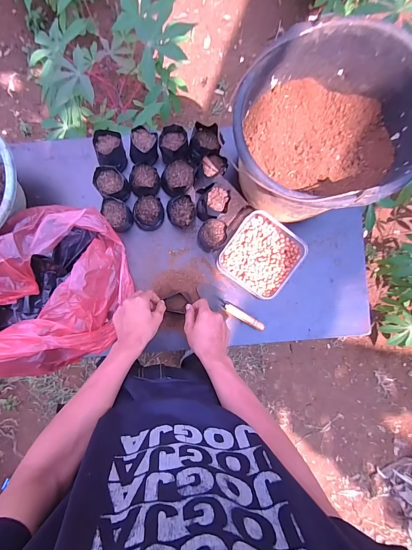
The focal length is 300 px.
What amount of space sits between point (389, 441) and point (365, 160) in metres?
1.569

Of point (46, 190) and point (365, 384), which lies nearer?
point (46, 190)

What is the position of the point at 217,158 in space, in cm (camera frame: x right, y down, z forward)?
(1.7, -23.8, 67.0)

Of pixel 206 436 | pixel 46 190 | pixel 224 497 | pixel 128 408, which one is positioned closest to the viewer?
pixel 224 497

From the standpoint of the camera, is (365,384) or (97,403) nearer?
(97,403)

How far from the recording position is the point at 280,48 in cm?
51.5

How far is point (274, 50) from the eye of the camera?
0.512m

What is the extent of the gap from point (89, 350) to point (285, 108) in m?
0.587

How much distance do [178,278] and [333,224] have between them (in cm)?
36.8

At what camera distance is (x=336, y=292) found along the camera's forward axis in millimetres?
730

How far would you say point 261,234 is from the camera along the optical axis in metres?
0.701

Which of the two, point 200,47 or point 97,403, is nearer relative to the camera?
point 97,403

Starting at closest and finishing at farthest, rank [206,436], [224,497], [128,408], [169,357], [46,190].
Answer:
[224,497] < [206,436] < [128,408] < [46,190] < [169,357]

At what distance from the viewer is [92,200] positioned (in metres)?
0.684

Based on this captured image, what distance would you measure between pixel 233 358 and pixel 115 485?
47.37 inches

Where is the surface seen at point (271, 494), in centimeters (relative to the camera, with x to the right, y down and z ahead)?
(6.3, 22.0, 28.5)

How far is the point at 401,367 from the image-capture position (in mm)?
1574

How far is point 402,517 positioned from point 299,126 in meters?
1.950

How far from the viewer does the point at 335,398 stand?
1.510m

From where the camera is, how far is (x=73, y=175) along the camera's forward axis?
0.685m

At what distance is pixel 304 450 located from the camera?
4.878 feet

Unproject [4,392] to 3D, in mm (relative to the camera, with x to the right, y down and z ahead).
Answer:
(-952, 561, 1268)

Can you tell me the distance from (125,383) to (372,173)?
1.850 ft
